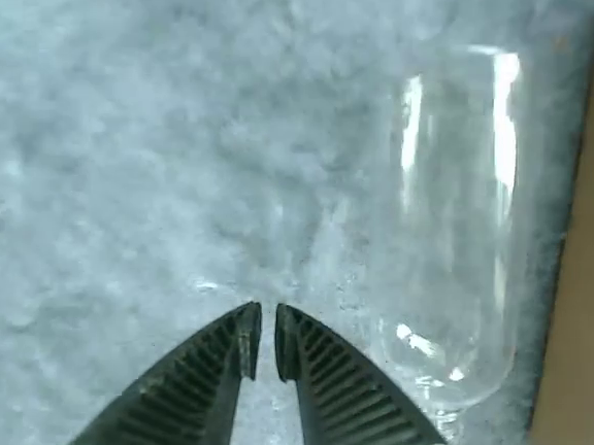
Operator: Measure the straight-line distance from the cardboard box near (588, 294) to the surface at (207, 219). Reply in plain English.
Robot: Approximately 12.1 cm.
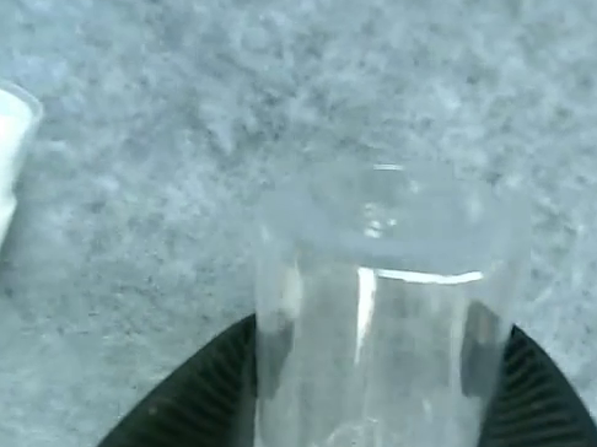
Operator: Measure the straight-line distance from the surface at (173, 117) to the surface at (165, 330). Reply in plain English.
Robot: Approximately 5.7 cm.
